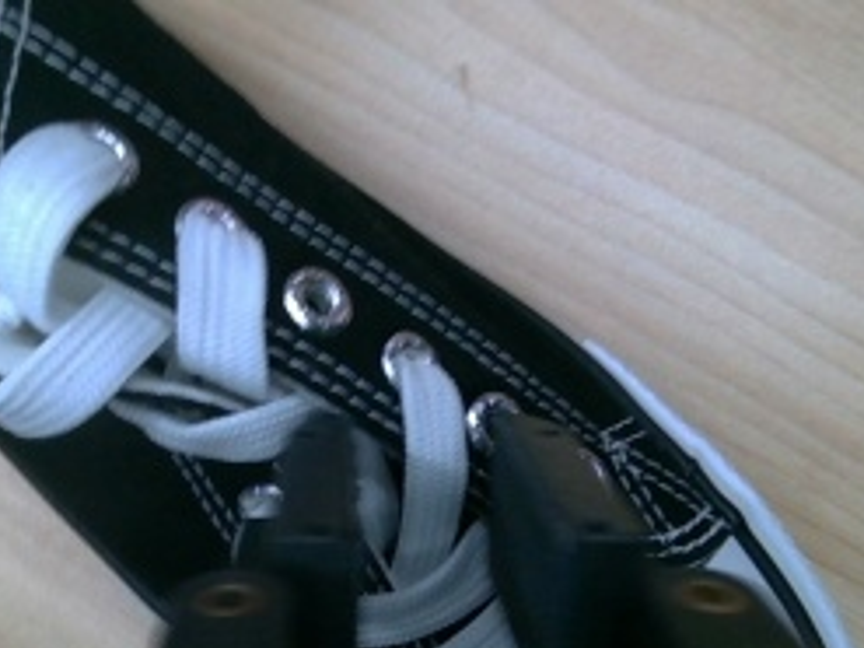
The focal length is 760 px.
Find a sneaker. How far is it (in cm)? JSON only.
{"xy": [152, 292], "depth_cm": 11.3}
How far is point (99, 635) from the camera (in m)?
0.162
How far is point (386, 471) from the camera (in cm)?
12.5
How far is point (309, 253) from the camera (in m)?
0.121
